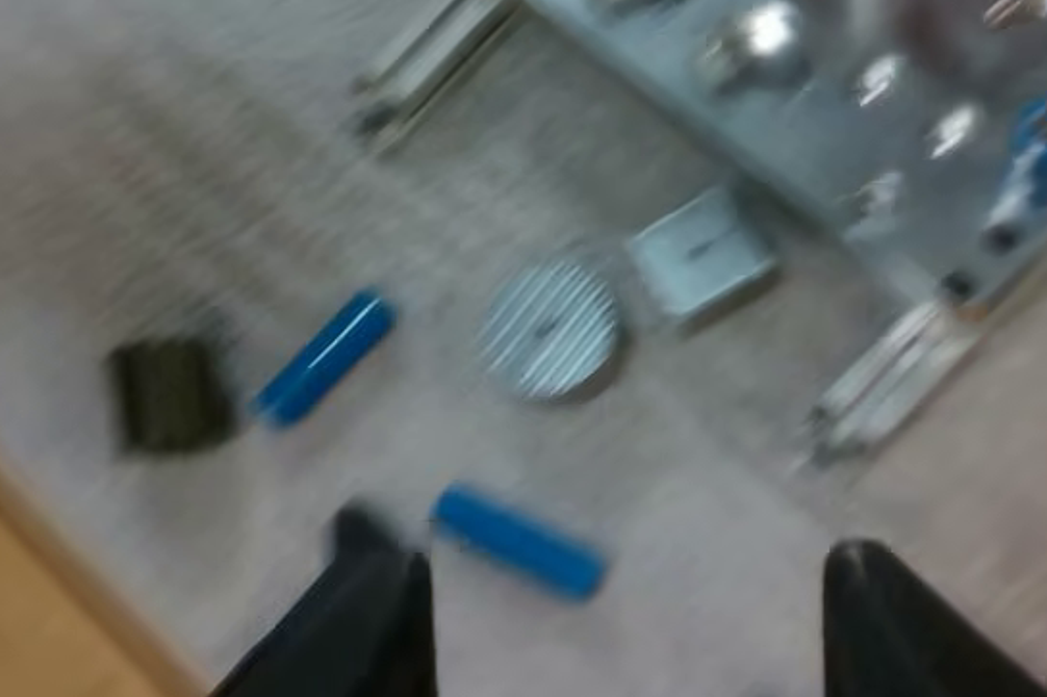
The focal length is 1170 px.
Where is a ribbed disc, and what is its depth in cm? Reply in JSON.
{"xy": [549, 337], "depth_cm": 42.2}
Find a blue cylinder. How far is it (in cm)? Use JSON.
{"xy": [357, 328], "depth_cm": 45.4}
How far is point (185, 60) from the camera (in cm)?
51.8
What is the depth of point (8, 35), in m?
0.542
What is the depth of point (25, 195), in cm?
51.7
